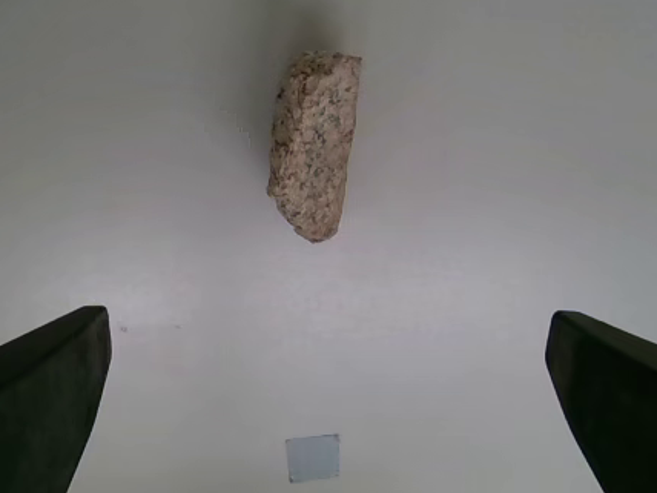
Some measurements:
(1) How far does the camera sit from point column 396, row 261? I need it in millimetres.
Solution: Around 243 millimetres.
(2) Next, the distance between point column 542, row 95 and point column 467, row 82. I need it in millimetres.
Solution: That's roughly 31 millimetres.
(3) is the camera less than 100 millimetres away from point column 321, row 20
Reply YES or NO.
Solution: NO
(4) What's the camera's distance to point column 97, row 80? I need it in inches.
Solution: 7.6 inches or so.
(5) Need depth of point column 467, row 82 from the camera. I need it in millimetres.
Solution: About 220 millimetres from the camera.
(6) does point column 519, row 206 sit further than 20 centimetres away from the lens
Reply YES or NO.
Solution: YES
